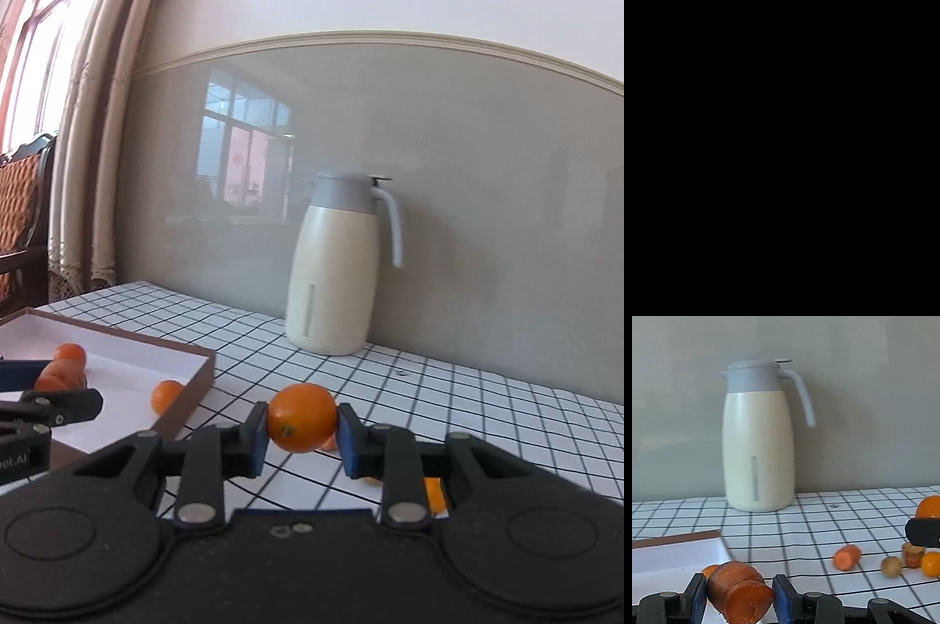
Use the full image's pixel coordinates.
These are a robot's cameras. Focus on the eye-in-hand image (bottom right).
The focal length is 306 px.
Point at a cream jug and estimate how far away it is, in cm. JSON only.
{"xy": [759, 439], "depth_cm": 50.3}
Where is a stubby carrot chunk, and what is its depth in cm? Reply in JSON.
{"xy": [741, 596], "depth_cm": 13.1}
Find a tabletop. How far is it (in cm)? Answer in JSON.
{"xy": [822, 520], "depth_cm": 50.0}
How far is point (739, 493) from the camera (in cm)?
54.3
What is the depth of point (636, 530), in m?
0.502
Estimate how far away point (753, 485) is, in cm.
52.5
